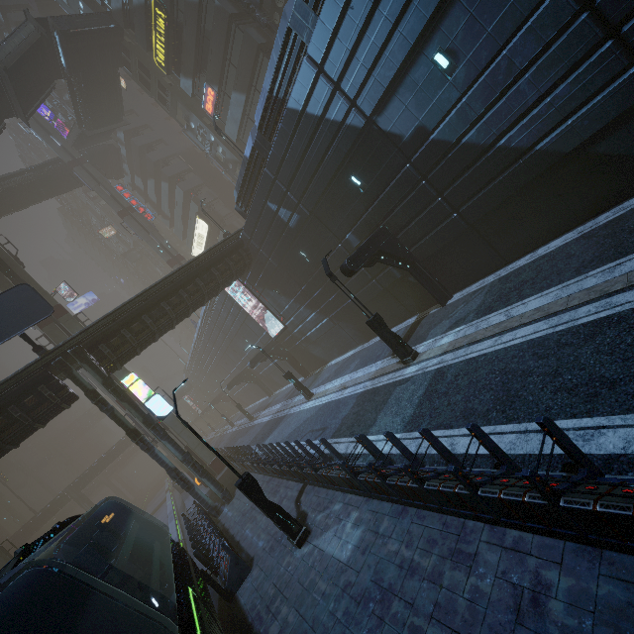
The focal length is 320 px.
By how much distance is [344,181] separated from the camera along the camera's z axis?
15516 mm

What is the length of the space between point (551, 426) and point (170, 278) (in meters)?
20.6

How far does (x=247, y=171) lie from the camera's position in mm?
19500

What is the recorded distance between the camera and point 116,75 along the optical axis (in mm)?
35656

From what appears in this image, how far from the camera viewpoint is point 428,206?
1378cm

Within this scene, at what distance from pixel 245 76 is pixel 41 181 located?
113 ft

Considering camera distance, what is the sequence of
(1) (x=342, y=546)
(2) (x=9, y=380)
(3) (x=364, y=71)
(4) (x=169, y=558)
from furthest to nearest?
(2) (x=9, y=380) > (3) (x=364, y=71) > (4) (x=169, y=558) > (1) (x=342, y=546)

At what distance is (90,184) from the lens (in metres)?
41.5

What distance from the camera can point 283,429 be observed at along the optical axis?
2123 cm

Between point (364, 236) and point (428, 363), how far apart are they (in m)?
7.80

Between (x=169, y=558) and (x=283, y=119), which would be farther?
(x=283, y=119)

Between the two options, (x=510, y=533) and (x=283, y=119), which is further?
(x=283, y=119)

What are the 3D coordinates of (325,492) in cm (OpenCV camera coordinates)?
(27, 566, 1020)

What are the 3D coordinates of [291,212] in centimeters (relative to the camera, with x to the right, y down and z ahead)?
(-149, -615, 1866)

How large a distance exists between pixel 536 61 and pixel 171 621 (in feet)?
52.7

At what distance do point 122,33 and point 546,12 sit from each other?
40.7m

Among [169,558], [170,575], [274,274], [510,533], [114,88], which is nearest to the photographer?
[510,533]

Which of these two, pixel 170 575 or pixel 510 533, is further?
pixel 170 575

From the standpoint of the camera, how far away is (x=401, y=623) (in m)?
5.04

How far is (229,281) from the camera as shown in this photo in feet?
77.7

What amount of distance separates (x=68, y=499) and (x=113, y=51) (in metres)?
67.5

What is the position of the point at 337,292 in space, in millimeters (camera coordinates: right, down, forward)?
(1331, -1591, 20781)

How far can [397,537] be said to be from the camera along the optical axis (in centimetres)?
647
